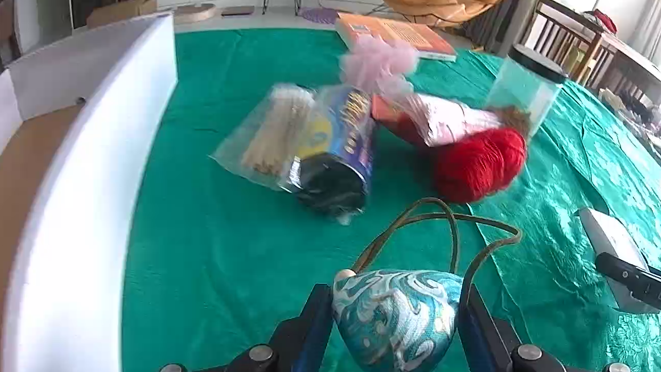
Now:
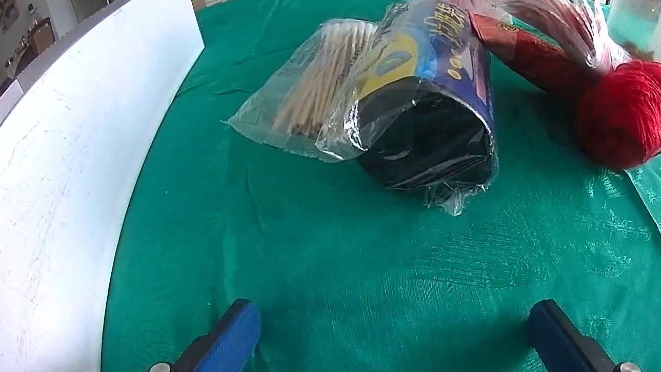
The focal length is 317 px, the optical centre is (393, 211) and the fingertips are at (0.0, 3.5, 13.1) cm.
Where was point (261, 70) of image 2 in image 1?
[227, 115]
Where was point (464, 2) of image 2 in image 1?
[375, 80]
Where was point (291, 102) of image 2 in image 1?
[252, 148]
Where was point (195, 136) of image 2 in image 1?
[182, 161]
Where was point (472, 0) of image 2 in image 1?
[381, 78]
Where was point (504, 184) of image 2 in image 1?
[377, 209]
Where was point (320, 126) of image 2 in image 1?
[271, 168]
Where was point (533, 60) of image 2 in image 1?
[408, 132]
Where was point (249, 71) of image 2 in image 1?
[218, 114]
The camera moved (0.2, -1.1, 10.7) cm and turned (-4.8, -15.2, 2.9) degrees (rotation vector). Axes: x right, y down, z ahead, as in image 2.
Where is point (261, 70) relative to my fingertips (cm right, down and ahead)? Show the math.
Match in image 1: (227, 115)
Lens distortion: too large to triangulate
Depth ≈ 21.8 cm
Right of the camera ≈ -10.4 cm
Down from the camera ≈ -11.2 cm
From the fingertips = (right, down, depth) − fingertips = (-10.4, -11.2, 21.8) − (0.0, 3.5, 13.1) = (-10.4, -14.7, 8.7) cm
Would the fingertips close on that exact spot? no
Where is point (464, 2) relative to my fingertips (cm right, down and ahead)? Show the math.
Match in image 1: (375, 80)
Lens distortion: too large to triangulate
Depth ≈ 20.6 cm
Right of the camera ≈ 5.6 cm
Down from the camera ≈ -16.6 cm
From the fingertips = (right, down, depth) − fingertips = (5.6, -16.6, 20.6) − (0.0, 3.5, 13.1) = (5.6, -20.1, 7.5) cm
Would the fingertips close on that exact spot? no
